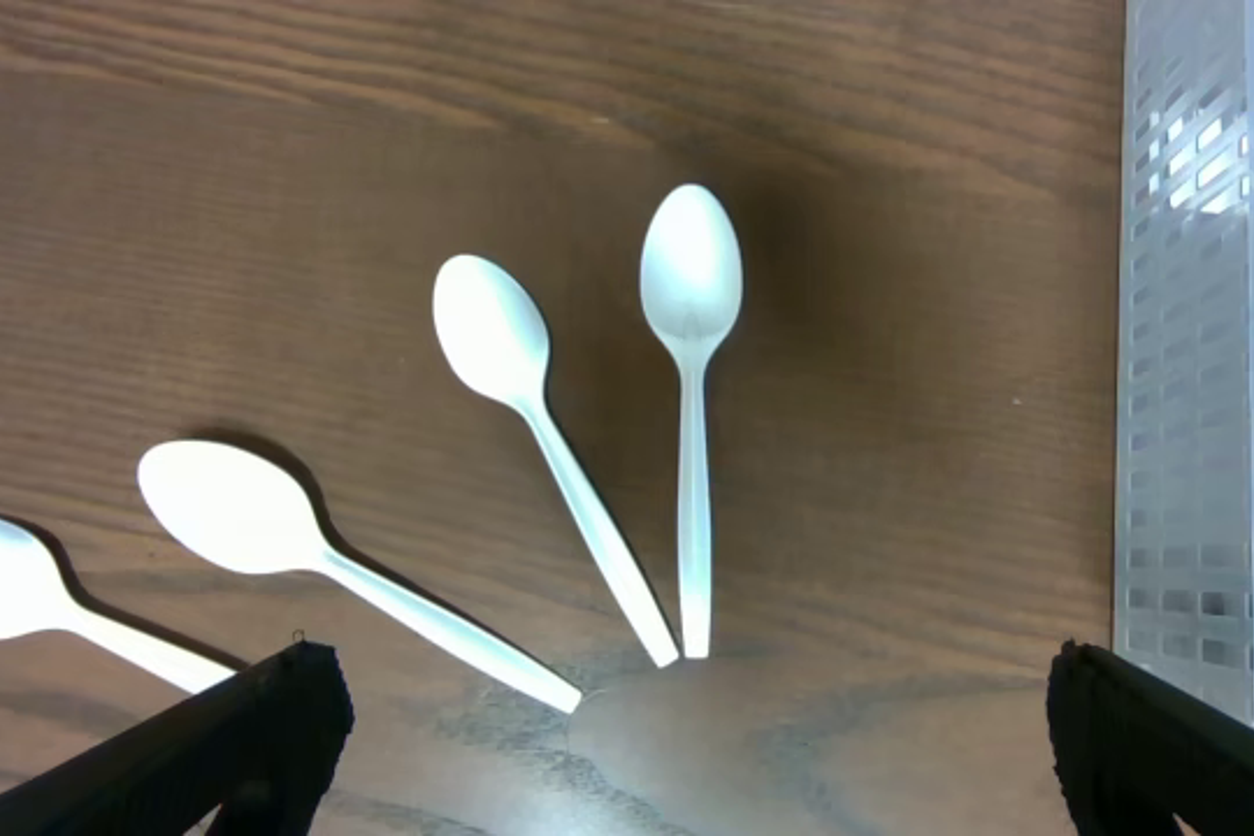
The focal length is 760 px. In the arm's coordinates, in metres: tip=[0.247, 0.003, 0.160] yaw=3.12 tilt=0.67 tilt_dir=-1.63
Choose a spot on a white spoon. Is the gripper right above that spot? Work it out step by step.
White spoon: at (690, 251)
Where the gripper would land: (669, 619)
Gap right in the image ≈ 0.005 m
Gap up in the image ≈ 0.131 m
Image right, in the arm's axes = (cos(yaw), sin(yaw)) = (cos(3.12), sin(3.12)) = (-1.000, 0.022)
Image up, in the arm's axes = (-sin(yaw), cos(yaw)) = (-0.022, -1.000)
Move = gap right × image right + gap up × image up = 0.005 × (-1.000, 0.022) + 0.131 × (-0.022, -1.000) = (-0.008, -0.131) m
Target = tip + move = (0.247, 0.003) + (-0.008, -0.131) = (0.239, -0.128) m
Length of the move = √((-0.008)² + (-0.131)²) = 0.131 m
Lined up (within 0.02 m)? 0.131 ≥ 0.02, so no
